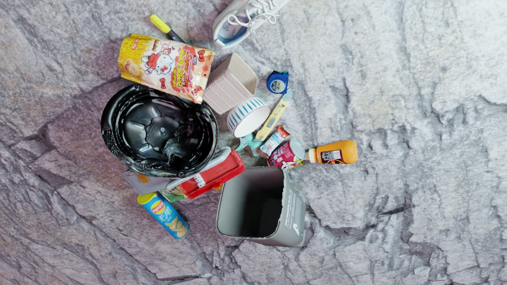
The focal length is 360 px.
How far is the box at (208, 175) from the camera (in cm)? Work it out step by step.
Edge pixels: (184, 194), (240, 157)
Real span ≈ 18.4 cm
Span in the image = √((240 - 184)² + (194 - 157)²) = 67 px
Depth = focal length × real span / span in the image = 360 × 18.4 / 67 = 98.9 cm
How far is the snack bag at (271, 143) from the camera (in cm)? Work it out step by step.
Edge pixels: (283, 126), (254, 156)
Real span ≈ 11.3 cm
Span in the image = √((283 - 254)² + (156 - 126)²) = 42 px
Depth = focal length × real span / span in the image = 360 × 11.3 / 42 = 96.9 cm
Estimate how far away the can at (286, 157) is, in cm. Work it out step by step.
Edge pixels: (268, 166), (303, 147)
Real span ≈ 10.9 cm
Span in the image = √((303 - 268)² + (166 - 147)²) = 40 px
Depth = focal length × real span / span in the image = 360 × 10.9 / 40 = 98.1 cm
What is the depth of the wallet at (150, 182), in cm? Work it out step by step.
Edge pixels: (122, 173), (168, 183)
Real span ≈ 13.5 cm
Span in the image = √((168 - 122)² + (183 - 173)²) = 47 px
Depth = focal length × real span / span in the image = 360 × 13.5 / 47 = 103.4 cm
